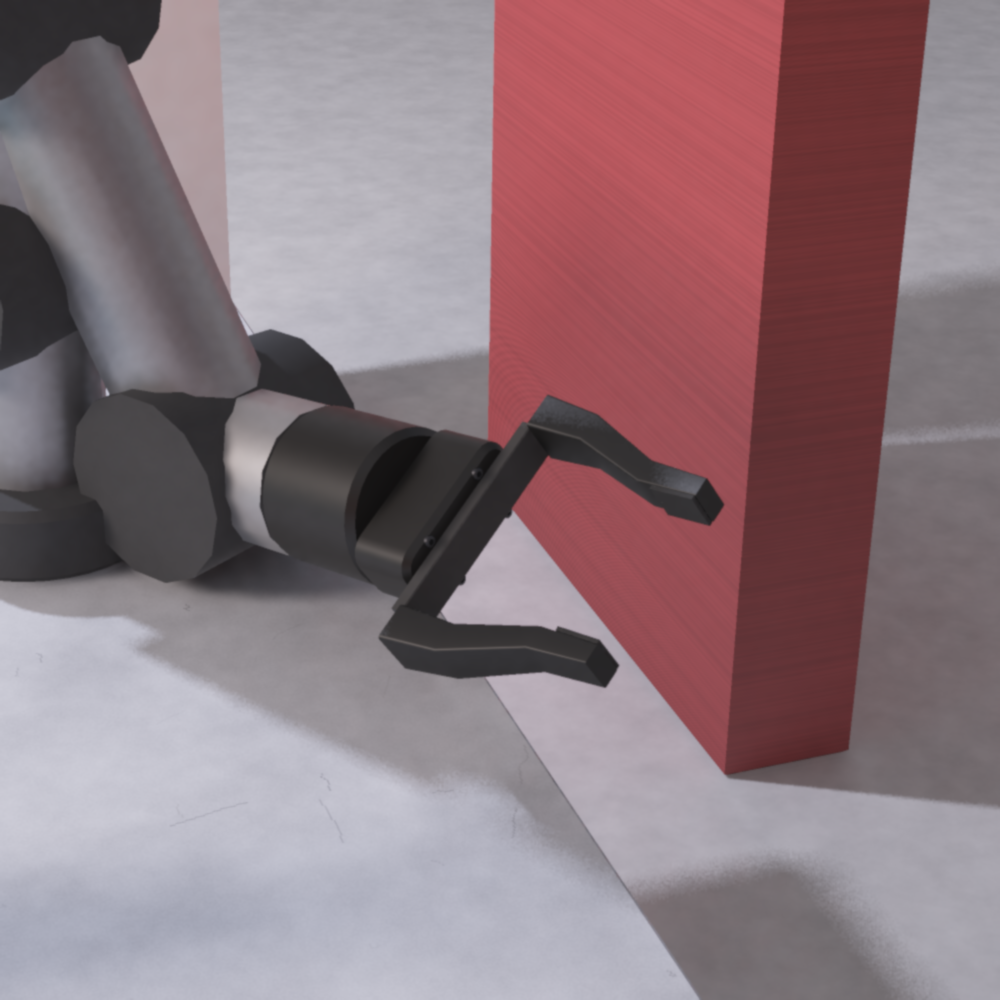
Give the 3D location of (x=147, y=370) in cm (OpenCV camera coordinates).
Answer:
(-14.8, -5.4, 89.1)

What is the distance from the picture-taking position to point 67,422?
929 millimetres

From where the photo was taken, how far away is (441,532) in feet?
2.70

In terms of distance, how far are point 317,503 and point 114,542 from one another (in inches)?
5.23

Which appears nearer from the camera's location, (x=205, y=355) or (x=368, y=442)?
(x=368, y=442)

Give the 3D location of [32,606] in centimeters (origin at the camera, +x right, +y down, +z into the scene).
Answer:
(-20.2, 4.6, 91.5)

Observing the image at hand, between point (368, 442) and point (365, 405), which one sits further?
point (365, 405)

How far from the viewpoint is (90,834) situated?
768 mm

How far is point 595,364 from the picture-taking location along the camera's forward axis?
7.140 feet

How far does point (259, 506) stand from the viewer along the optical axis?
87.1 centimetres

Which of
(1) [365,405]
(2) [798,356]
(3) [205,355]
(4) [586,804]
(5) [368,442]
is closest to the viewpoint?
(5) [368,442]

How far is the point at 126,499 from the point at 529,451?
19.0 centimetres

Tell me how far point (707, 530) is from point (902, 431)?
32.56 inches

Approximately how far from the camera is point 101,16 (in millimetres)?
854

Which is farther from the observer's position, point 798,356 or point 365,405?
point 365,405

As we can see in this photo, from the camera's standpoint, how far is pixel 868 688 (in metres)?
2.16

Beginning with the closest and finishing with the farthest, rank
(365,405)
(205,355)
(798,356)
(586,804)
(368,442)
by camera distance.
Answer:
1. (368,442)
2. (205,355)
3. (798,356)
4. (586,804)
5. (365,405)

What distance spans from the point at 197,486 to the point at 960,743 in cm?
134.4

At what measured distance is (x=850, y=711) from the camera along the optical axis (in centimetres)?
203.1

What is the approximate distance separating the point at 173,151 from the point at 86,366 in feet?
4.85

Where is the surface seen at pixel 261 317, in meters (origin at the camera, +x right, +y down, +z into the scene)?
(-0.341, -0.261, 3.029)

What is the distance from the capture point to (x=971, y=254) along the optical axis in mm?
3311

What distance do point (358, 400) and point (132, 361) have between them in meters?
1.89
